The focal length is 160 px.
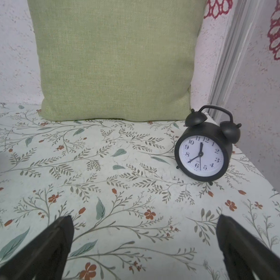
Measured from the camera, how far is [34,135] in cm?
34.7

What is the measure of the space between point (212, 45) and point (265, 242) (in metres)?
0.47

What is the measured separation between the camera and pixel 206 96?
0.54 m

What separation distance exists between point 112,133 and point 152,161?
12.6 centimetres

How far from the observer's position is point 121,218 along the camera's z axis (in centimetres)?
21.3

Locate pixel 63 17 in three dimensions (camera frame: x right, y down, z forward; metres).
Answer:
(-0.142, -0.213, 0.293)

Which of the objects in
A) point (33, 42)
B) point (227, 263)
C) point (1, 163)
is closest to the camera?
point (227, 263)

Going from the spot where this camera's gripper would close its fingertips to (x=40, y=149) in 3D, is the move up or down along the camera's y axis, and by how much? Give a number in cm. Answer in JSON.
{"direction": "up", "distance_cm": 3.2}

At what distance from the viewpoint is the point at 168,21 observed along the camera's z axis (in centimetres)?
31.1

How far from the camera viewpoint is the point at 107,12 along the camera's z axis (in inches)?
11.27

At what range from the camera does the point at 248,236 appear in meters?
0.07

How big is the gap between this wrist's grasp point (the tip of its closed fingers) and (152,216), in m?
0.13

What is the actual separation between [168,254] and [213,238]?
0.209ft

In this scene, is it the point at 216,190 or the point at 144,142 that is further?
the point at 144,142

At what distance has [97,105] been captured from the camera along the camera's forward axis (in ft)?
1.23

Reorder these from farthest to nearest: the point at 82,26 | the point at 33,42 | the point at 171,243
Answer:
1. the point at 33,42
2. the point at 82,26
3. the point at 171,243

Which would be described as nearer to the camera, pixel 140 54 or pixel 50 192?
pixel 50 192

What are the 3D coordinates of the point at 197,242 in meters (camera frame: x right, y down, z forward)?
(0.072, 0.119, 0.195)

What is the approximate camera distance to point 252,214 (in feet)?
0.75

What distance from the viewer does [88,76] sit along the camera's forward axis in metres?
0.34

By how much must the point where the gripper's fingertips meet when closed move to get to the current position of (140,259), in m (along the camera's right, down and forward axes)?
(-0.002, 0.076, 0.082)

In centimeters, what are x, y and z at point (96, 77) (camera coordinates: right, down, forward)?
(-9.4, -12.7, 33.9)

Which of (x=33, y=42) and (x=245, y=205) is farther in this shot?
(x=33, y=42)

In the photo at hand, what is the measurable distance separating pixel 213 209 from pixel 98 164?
20.2cm

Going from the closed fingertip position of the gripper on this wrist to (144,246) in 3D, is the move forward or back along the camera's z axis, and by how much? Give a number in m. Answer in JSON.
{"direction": "forward", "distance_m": 0.092}

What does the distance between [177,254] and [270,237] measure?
0.13 m

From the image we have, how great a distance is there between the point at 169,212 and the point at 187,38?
33.1cm
